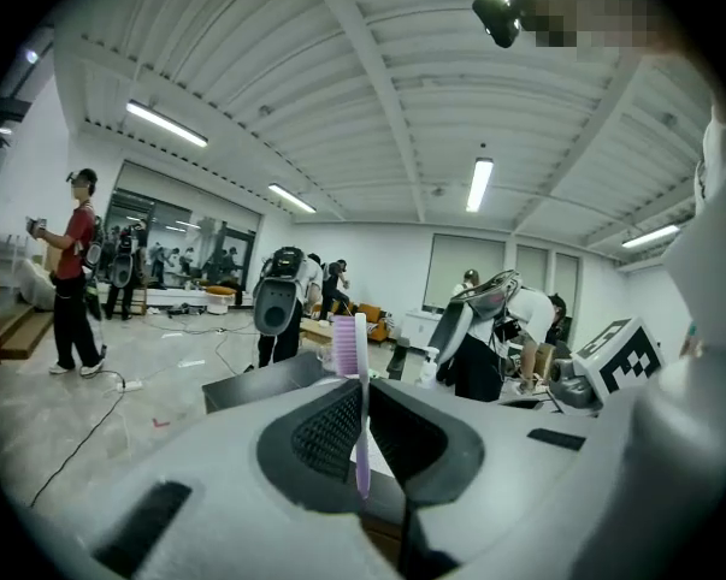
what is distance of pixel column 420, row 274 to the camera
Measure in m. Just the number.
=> 3.84
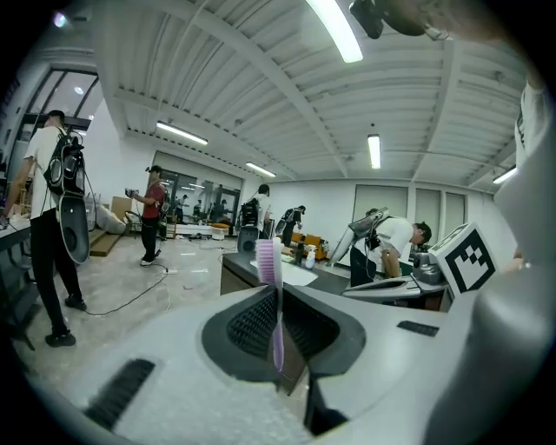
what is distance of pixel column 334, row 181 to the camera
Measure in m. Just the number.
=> 4.14
